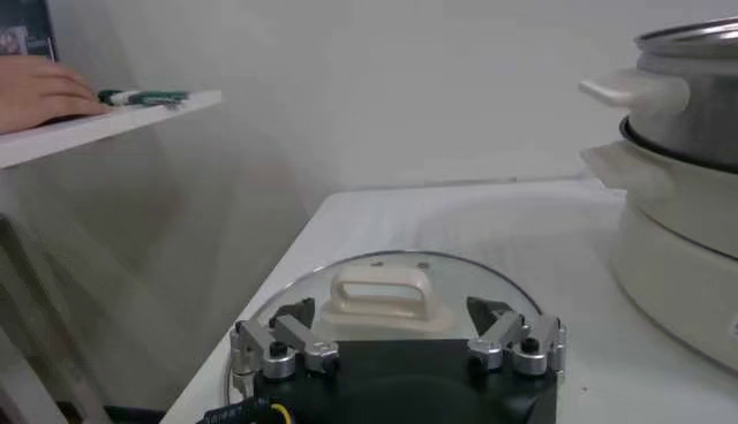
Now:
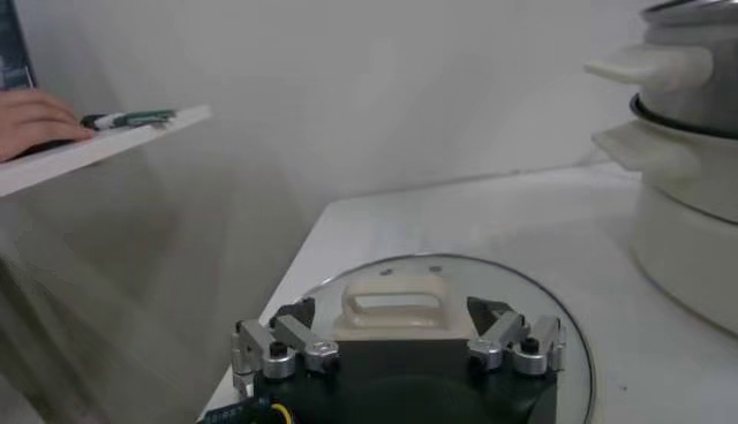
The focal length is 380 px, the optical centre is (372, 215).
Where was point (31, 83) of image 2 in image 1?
[53, 55]
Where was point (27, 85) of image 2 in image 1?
[48, 56]
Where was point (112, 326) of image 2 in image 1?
[110, 296]
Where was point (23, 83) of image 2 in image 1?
[44, 54]
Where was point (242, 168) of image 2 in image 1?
[249, 154]
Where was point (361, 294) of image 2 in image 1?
[349, 282]
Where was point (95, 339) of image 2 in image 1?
[93, 307]
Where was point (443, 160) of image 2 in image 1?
[443, 162]
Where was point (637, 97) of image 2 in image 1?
[626, 119]
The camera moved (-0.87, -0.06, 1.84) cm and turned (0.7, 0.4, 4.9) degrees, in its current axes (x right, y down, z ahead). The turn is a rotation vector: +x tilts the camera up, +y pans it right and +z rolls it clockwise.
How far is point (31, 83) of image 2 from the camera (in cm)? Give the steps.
Match in image 1: (53, 55)
Lens distortion: small
Without the rotation = (53, 55) rotated by (-0.7, -0.4, -4.9) degrees = (38, 87)
Shift in x = 38 − 31 = 7 px, too small to triangulate
Depth by eye ≈ 54.8 cm
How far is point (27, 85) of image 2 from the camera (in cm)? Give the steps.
Match in image 1: (48, 56)
Lens distortion: small
Without the rotation = (48, 56) rotated by (-0.7, -0.4, -4.9) degrees = (33, 89)
Shift in x = 33 − 27 = 6 px, too small to triangulate
Depth by eye ≈ 54.7 cm
